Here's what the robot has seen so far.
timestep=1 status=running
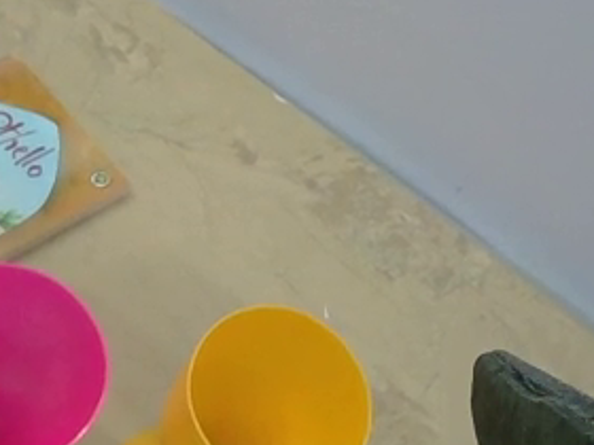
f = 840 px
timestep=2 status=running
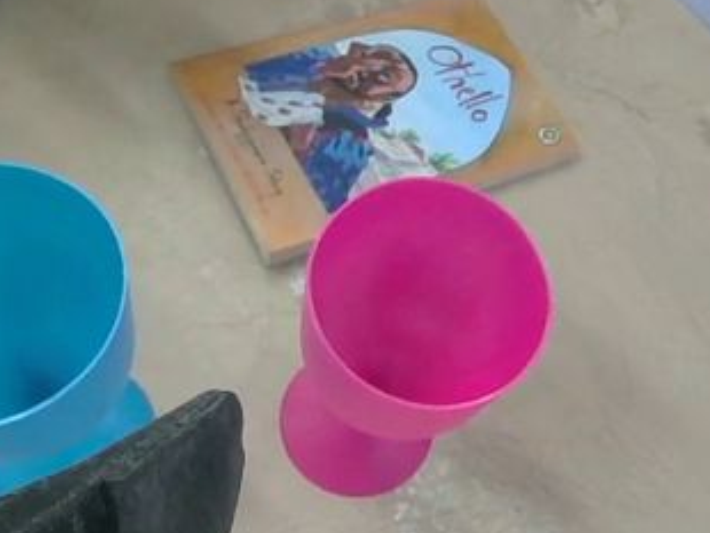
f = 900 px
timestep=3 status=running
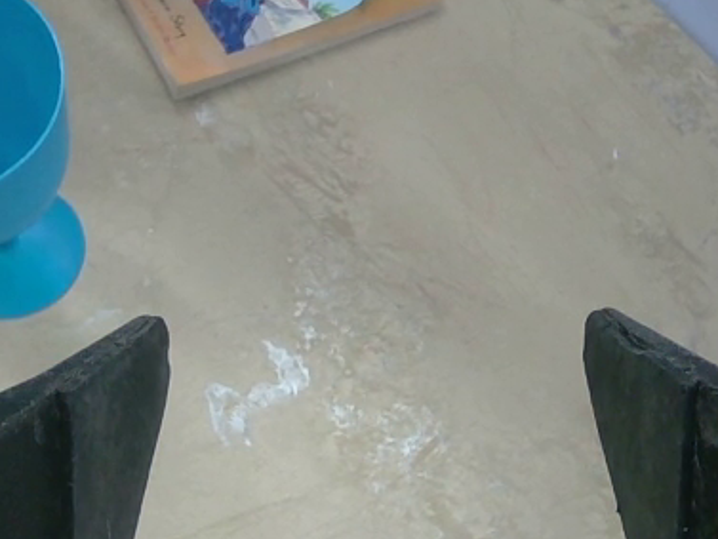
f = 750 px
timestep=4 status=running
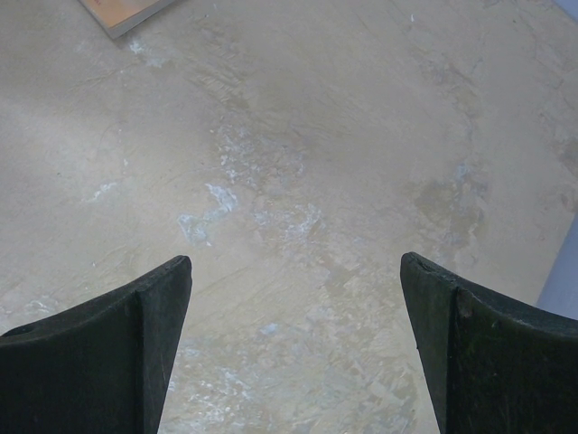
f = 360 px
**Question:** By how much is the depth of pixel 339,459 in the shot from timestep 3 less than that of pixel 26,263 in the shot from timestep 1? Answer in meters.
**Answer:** 0.104

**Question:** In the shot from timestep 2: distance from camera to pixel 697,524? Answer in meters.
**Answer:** 0.445

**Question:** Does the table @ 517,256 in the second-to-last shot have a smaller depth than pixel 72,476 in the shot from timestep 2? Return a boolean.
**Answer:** False

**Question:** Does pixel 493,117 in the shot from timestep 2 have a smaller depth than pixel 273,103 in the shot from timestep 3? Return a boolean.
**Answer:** False

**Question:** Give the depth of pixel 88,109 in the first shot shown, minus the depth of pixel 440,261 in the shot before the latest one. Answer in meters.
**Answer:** 0.132

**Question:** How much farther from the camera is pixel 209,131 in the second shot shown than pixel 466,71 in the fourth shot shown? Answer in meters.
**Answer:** 0.106

